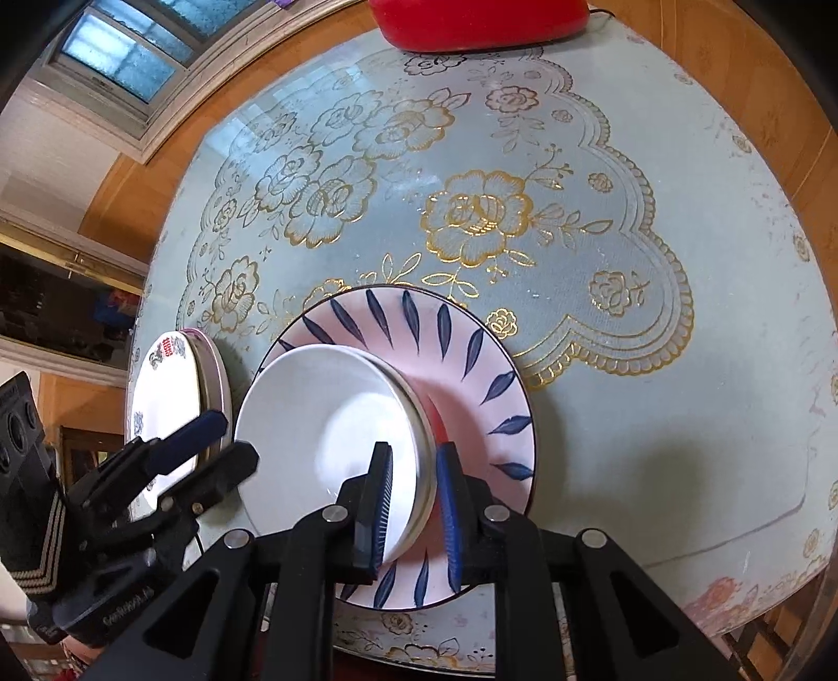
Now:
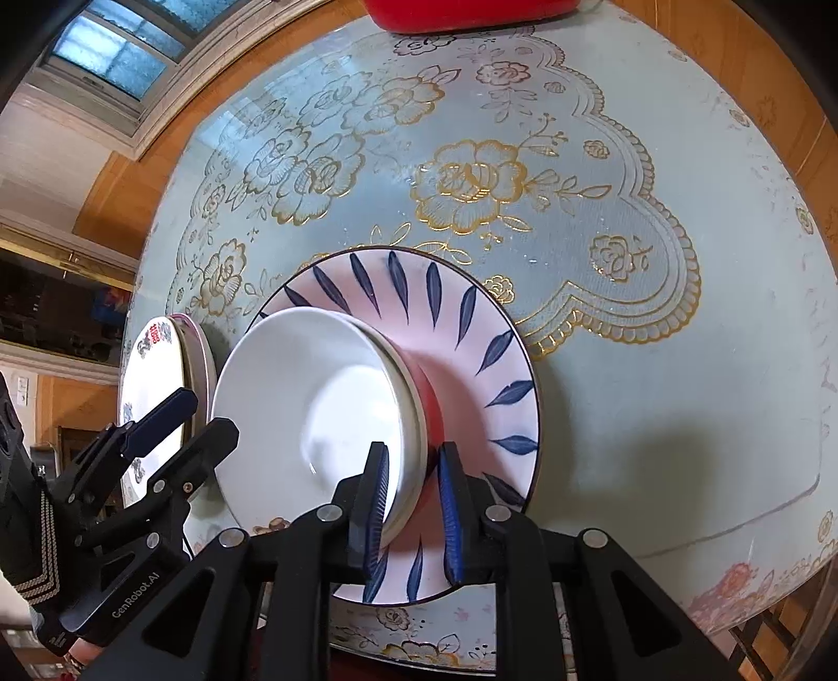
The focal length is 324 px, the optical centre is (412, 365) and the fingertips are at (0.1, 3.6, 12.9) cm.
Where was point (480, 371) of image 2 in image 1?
[484, 402]
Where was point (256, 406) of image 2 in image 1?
[275, 432]
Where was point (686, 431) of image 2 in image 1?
[676, 457]
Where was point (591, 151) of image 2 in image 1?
[595, 184]
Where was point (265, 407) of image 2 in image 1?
[284, 432]
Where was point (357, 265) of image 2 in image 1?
[373, 301]
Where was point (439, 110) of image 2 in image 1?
[449, 137]
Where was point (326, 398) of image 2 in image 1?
[340, 421]
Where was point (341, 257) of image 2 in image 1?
[358, 293]
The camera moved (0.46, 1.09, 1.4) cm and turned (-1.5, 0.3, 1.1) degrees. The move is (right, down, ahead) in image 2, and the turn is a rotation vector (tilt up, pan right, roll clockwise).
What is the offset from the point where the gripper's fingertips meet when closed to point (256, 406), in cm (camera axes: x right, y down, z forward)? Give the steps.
Match in image 1: (275, 432)
Lens distortion: too large to triangulate
Depth ≈ 14.3 cm
Right of the camera ≈ -7.6 cm
Down from the camera ≈ 2.0 cm
Offset = (right, down, depth) − fingertips = (-7.6, 2.0, 14.3) − (0.1, 3.6, 12.9) = (-7.7, -1.6, 1.4) cm
Between the fingers? no
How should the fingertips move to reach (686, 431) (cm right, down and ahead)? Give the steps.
Match in image 1: (676, 457)
Lens distortion: too large to triangulate
Depth ≈ 12.2 cm
Right of the camera ≈ 14.5 cm
Down from the camera ≈ 3.5 cm
Offset = (right, down, depth) − fingertips = (14.5, 3.5, 12.2) − (0.1, 3.6, 12.9) = (14.4, -0.1, -0.7) cm
Between the fingers? no
